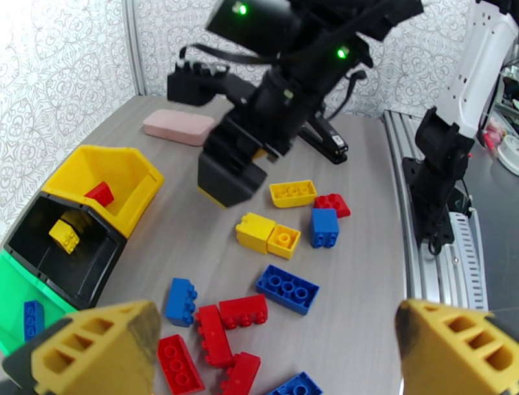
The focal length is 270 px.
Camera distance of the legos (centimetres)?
29.0
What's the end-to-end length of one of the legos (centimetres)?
6.6
